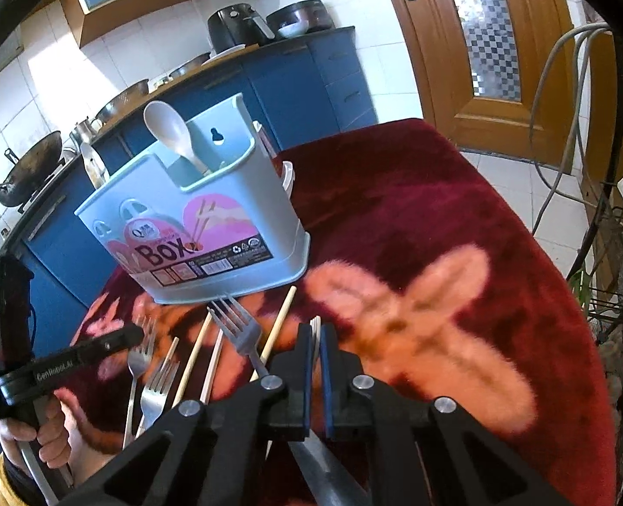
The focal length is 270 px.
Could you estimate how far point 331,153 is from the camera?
1.195 feet

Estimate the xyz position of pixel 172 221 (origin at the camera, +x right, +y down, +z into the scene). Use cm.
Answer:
(-10.0, -2.3, 17.2)

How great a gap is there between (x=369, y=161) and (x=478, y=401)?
28.7cm

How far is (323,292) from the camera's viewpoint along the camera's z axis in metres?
0.194

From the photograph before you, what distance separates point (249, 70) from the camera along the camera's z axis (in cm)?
75.1

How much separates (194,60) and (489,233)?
3.905 feet

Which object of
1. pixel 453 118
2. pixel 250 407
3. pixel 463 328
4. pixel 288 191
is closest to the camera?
pixel 250 407

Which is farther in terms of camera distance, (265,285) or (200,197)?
(265,285)

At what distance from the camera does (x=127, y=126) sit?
0.525 metres

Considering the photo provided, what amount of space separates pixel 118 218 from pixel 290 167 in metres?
0.224

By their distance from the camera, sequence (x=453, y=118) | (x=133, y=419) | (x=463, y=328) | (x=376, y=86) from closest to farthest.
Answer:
(x=463, y=328) → (x=133, y=419) → (x=453, y=118) → (x=376, y=86)

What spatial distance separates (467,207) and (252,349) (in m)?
0.208

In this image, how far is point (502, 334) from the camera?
117mm

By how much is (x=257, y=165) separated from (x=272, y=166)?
0.099 ft

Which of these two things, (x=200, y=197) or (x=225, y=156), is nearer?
(x=200, y=197)

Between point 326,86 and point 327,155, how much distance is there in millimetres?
939

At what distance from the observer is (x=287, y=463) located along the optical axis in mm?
107

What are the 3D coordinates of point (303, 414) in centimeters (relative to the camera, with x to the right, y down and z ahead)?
(-0.2, 4.7, 6.7)

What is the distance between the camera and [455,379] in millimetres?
111

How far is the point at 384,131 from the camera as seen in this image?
1.201 feet

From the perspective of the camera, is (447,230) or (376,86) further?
(376,86)

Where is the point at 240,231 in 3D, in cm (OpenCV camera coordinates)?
(-5.0, -1.5, 18.3)

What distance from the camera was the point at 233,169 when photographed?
0.152m
